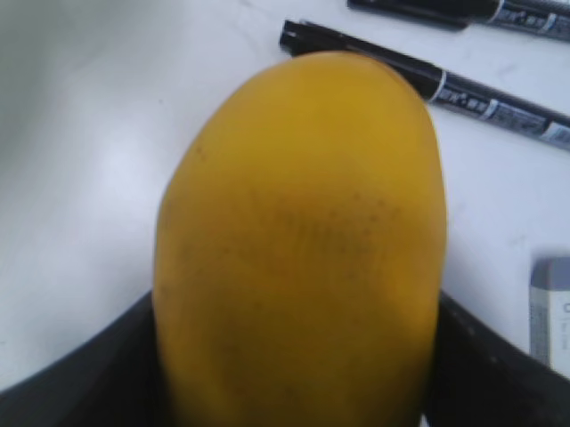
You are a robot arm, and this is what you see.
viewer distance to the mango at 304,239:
76 mm
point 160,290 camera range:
85 mm
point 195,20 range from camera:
127 mm
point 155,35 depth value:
126 mm
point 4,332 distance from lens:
123 mm
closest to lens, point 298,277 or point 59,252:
point 298,277
